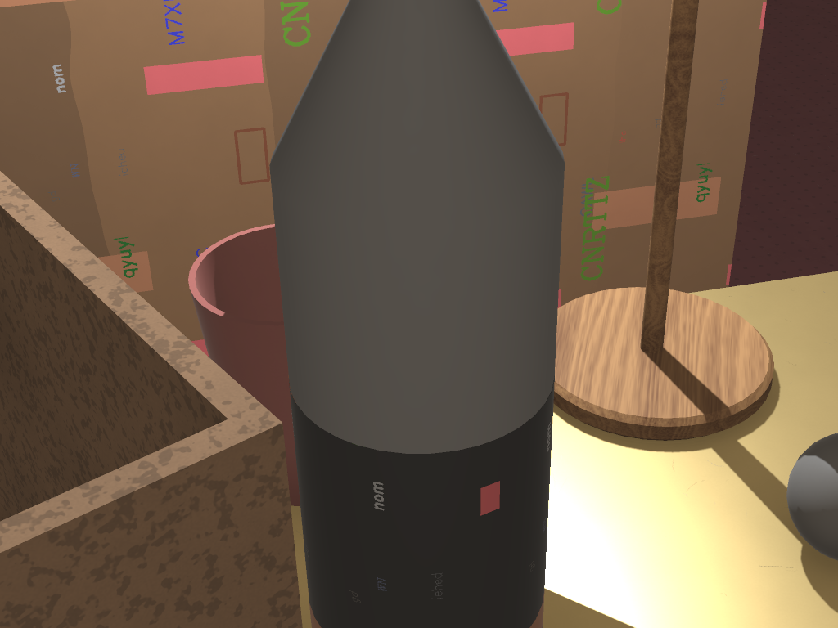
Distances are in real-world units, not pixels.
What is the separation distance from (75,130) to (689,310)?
519mm

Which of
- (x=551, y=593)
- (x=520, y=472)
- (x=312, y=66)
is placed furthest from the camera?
(x=312, y=66)

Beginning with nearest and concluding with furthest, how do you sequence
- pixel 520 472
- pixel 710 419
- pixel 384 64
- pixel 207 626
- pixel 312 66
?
pixel 207 626 < pixel 384 64 < pixel 520 472 < pixel 710 419 < pixel 312 66

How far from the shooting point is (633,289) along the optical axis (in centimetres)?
73.0

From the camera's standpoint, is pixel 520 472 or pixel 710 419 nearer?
pixel 520 472

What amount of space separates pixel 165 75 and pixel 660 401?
0.516 meters

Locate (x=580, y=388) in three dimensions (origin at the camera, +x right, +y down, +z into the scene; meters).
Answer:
(0.082, 0.038, 0.653)

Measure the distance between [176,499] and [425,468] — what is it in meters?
0.119

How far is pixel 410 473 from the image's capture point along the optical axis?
39.6cm

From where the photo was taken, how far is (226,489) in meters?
0.298

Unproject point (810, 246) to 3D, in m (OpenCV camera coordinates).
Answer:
(0.639, -0.110, 2.106)

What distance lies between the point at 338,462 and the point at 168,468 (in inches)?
4.80

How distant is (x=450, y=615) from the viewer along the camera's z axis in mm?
431

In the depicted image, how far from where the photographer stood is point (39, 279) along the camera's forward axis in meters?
0.387

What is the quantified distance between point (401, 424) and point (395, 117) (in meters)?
0.095

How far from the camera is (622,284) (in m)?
1.192

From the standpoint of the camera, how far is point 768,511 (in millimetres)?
595

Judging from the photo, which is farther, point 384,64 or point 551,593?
point 551,593

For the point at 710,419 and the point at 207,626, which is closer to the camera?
the point at 207,626

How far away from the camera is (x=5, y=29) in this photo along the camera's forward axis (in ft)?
3.082

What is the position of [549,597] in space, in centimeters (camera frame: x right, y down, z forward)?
(5.6, 12.1, 55.2)

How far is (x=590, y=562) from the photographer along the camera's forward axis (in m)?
0.569

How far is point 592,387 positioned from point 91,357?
1.104 ft
